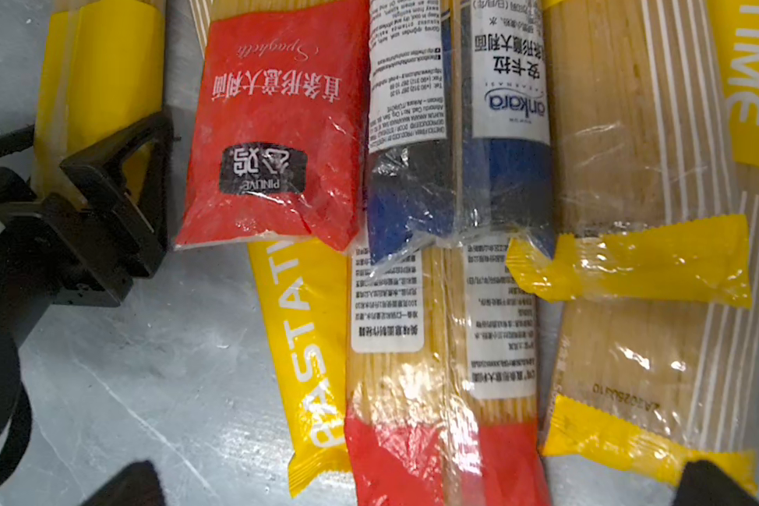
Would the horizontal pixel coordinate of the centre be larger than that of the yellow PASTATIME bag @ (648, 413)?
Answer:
No
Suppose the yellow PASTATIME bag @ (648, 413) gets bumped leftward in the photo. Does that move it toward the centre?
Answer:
Yes
